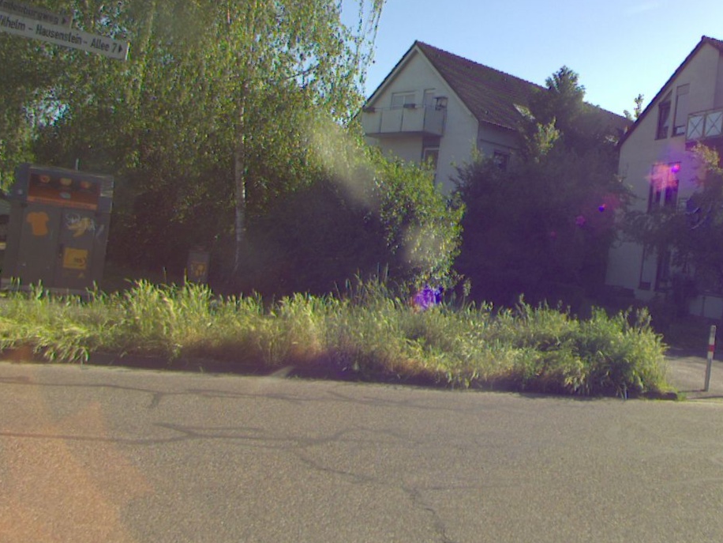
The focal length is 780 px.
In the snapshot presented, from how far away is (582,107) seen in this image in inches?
1266

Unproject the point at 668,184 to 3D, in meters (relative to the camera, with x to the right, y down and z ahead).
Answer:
(11.21, -3.06, 27.03)

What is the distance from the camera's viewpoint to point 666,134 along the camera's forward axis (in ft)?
96.9

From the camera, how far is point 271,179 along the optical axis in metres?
15.9

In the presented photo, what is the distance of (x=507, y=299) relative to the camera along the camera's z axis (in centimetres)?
2062

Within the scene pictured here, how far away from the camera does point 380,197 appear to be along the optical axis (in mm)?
13791

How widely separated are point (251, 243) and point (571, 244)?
858 centimetres

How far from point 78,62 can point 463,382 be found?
1119 centimetres

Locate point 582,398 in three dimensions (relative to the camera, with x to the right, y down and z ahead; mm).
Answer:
(2729, 1528, 9402)

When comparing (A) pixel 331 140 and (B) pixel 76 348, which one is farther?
(A) pixel 331 140

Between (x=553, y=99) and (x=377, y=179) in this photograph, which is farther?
(x=553, y=99)

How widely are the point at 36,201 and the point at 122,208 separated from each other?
526cm

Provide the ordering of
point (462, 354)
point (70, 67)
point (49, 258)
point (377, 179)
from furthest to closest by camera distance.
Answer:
point (70, 67) > point (377, 179) > point (49, 258) > point (462, 354)

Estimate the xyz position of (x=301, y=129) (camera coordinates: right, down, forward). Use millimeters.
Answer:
(-966, -2329, 13670)

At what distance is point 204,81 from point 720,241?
1290cm

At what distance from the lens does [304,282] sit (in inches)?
551

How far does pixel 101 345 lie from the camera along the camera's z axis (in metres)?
8.79

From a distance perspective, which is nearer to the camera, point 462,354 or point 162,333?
point 162,333

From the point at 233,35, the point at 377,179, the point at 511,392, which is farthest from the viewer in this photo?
the point at 377,179

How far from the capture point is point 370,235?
13.9 metres

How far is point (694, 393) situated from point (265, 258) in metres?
7.60

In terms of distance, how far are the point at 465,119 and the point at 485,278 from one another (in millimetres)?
15379

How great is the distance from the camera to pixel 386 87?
1565 inches
